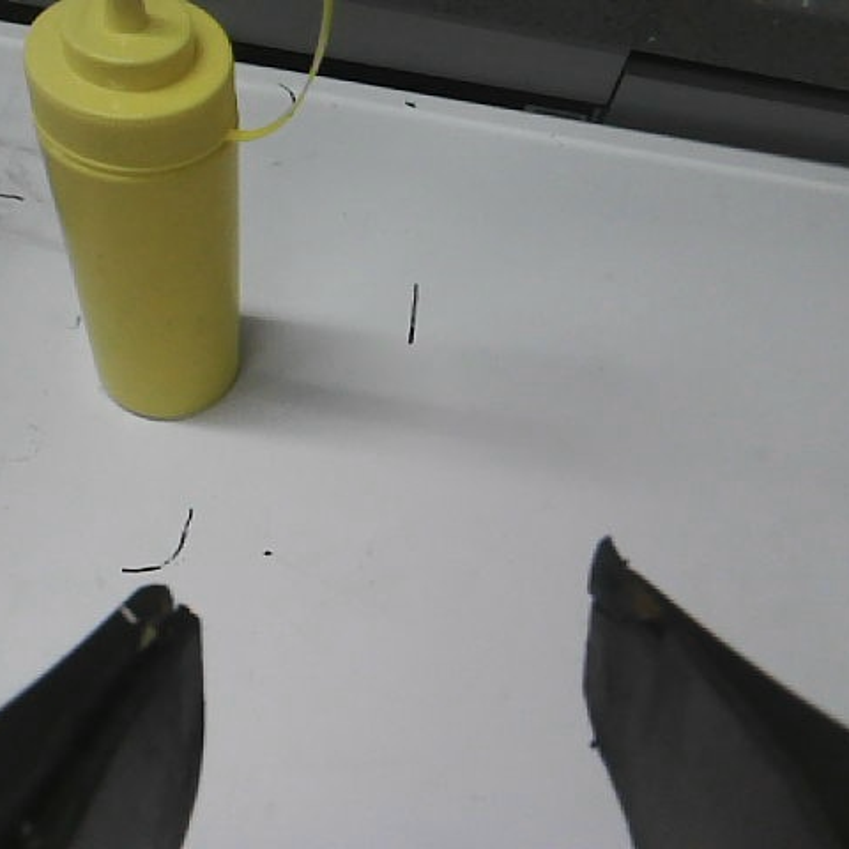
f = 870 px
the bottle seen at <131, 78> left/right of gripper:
left
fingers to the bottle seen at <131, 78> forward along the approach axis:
0.164 m
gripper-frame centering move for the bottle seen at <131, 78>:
left: 0.072 m and up: 0.070 m
